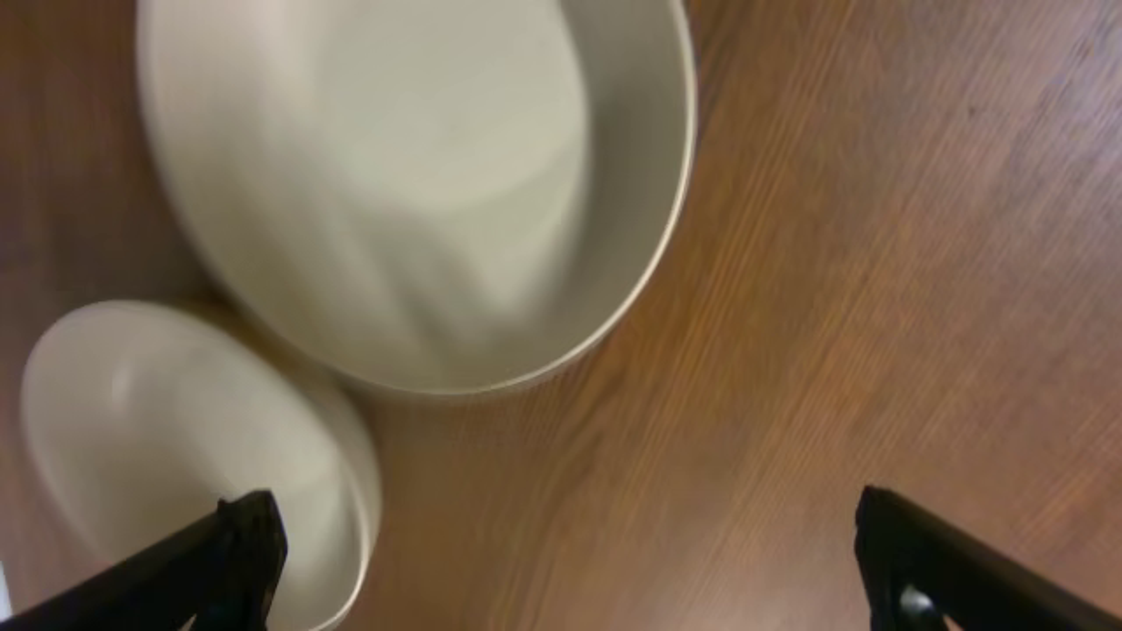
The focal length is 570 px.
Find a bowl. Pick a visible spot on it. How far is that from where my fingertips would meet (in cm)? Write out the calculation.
Where the fingertips would meet: pixel (554, 522), depth ≈ 9.5 cm
Bowl: pixel (423, 151), depth ≈ 24.0 cm
Ahead = object depth − fingertip depth = 24.0 − 9.5 = 14.5 cm
Right of the fingertips ≈ -5.6 cm
Down from the fingertips ≈ -10.3 cm
Distance = √(ahead² + right² + down²) = √(14.5² + (-5.6)² + (-10.3)²) = 18.6 cm
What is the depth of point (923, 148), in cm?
19.7
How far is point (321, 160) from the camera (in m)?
0.25
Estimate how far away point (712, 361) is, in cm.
24.4
